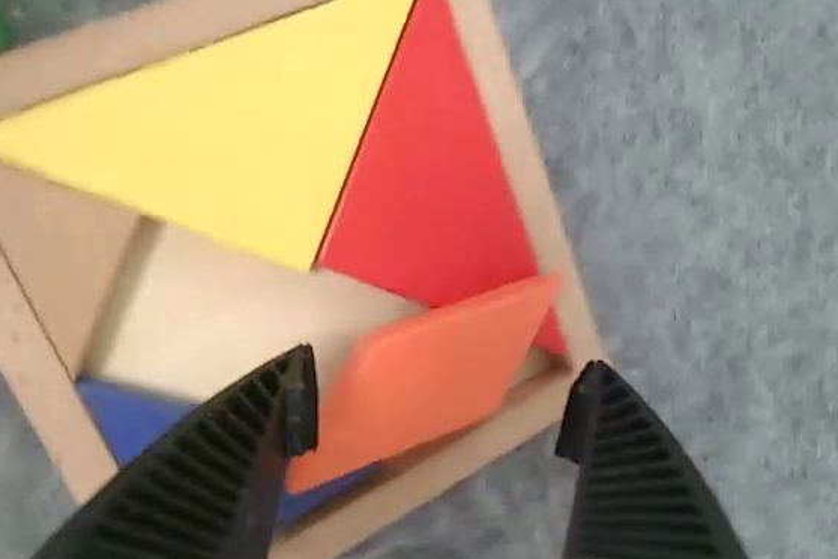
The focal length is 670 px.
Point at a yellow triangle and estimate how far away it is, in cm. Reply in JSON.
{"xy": [229, 138], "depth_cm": 13.4}
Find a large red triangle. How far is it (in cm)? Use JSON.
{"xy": [425, 224], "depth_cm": 15.1}
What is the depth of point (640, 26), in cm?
17.6
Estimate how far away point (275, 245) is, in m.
0.140
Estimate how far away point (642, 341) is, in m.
0.187
